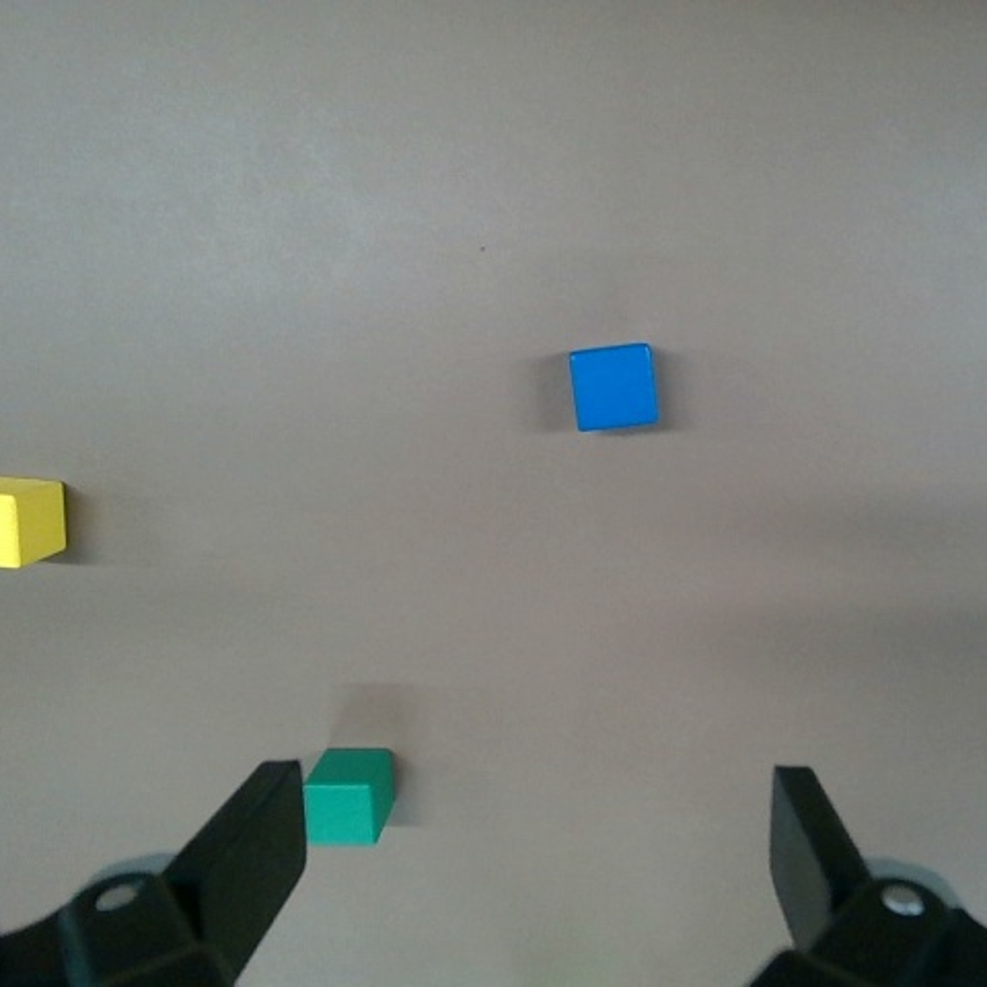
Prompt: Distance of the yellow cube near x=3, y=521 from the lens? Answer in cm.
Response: 50.9 cm.

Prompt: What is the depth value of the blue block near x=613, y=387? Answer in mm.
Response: 490 mm.

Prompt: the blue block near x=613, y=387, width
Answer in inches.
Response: 2.0 in.

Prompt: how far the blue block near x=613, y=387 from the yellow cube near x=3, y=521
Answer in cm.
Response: 40.3 cm.

